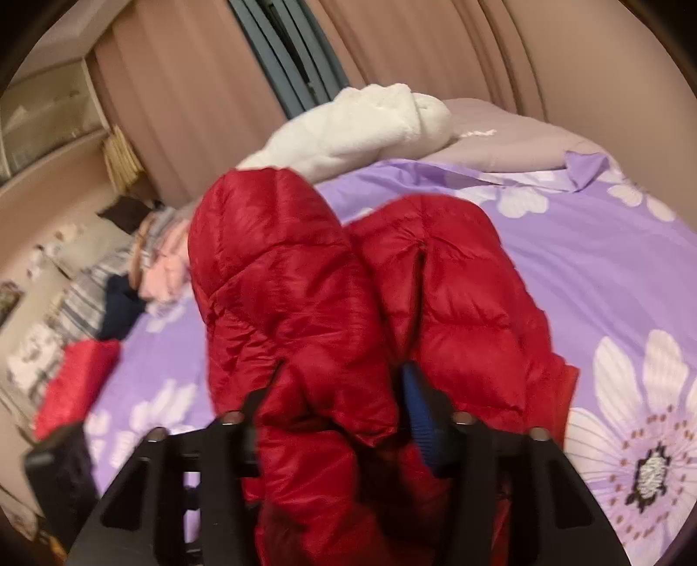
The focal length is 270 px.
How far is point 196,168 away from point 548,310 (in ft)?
5.61

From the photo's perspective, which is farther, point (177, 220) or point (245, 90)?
point (245, 90)

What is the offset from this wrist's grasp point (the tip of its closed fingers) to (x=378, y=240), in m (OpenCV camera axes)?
(0.018, -0.072, 0.031)

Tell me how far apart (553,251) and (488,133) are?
0.41 metres

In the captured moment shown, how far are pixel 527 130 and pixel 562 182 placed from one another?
8.71 inches

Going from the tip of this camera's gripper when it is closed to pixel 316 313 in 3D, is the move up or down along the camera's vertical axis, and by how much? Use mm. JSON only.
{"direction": "up", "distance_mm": 30}

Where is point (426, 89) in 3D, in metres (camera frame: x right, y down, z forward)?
(0.363, -0.957, 0.907)

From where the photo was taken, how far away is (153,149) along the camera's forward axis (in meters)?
1.14

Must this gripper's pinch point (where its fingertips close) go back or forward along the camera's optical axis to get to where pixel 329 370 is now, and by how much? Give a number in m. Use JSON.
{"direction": "back", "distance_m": 0.030}

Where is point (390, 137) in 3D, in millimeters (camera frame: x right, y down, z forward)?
(87, -321, 458)

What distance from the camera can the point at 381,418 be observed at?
0.10 metres

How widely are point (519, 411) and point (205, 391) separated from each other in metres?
0.36

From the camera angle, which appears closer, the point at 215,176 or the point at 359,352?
the point at 359,352

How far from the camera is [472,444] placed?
6.1 centimetres

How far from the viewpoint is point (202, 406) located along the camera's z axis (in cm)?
29.9

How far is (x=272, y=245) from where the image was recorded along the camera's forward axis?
118mm

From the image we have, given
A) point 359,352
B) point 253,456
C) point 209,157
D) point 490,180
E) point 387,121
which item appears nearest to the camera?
point 253,456

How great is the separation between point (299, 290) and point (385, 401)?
59mm

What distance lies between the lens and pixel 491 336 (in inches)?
4.24

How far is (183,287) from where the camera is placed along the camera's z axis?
69.5 cm

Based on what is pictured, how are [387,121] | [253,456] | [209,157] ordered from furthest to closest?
1. [209,157]
2. [387,121]
3. [253,456]

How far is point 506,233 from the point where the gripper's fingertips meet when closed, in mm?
299

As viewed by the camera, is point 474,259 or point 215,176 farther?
point 215,176

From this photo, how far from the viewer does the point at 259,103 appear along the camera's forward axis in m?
1.02

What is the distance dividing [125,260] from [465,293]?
1348 mm

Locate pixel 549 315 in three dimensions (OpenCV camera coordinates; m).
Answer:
(0.187, 0.015, 0.196)

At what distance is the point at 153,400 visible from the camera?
34.6 centimetres
